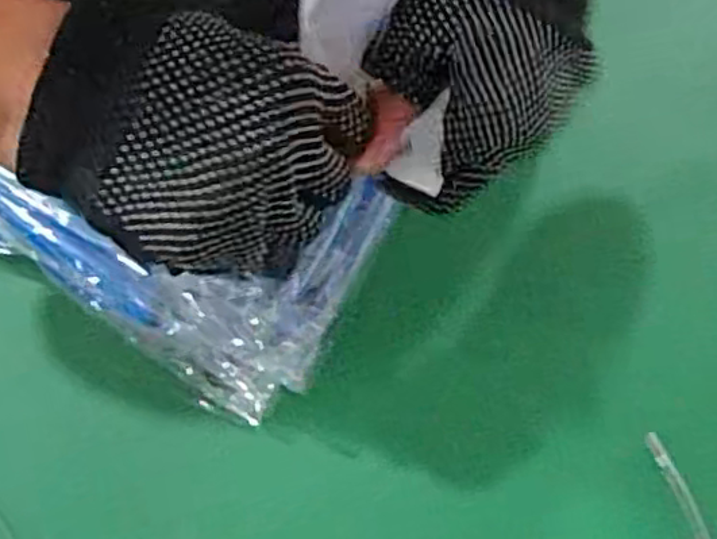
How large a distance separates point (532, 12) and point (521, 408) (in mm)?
276

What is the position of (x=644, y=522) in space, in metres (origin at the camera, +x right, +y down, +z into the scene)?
(0.169, 0.149, 0.438)

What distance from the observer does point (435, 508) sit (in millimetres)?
469

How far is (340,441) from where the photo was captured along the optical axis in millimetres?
488

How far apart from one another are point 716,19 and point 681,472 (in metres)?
0.353

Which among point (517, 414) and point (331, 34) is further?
point (517, 414)

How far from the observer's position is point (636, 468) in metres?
0.447

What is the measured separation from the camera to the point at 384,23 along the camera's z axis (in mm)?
279

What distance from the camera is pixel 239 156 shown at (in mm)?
265

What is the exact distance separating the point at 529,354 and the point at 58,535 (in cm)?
29.7

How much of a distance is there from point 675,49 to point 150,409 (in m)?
0.449

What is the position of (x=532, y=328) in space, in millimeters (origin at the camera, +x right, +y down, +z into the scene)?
(110, 38, 482)

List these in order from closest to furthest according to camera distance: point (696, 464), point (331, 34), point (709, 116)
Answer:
1. point (331, 34)
2. point (696, 464)
3. point (709, 116)

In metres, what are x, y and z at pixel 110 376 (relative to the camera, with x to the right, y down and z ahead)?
(-0.148, 0.066, 0.505)

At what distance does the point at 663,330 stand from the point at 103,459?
0.353 m

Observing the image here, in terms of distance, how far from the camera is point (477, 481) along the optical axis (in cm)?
47.0

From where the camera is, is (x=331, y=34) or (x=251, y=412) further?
(x=251, y=412)

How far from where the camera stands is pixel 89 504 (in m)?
0.488

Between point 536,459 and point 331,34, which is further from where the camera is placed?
point 536,459

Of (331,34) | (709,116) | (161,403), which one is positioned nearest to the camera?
(331,34)

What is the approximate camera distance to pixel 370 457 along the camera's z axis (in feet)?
1.584

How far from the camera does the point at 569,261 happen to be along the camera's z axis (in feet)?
1.595

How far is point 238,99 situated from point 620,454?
317 millimetres
